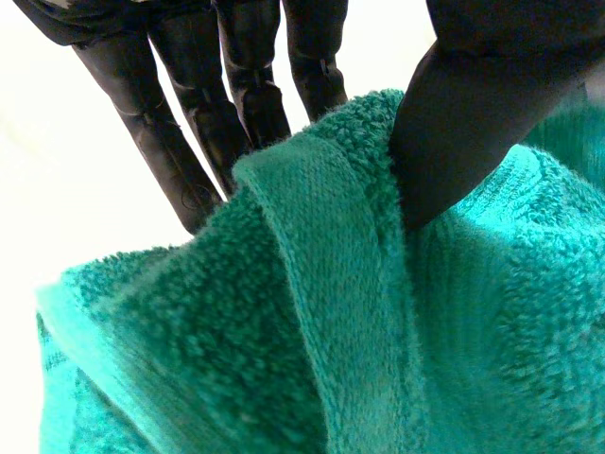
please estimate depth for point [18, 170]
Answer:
53.2 cm
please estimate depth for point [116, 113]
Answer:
61.2 cm
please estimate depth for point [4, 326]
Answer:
52.4 cm
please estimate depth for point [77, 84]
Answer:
57.6 cm
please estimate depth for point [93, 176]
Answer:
59.1 cm
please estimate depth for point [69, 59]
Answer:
57.0 cm
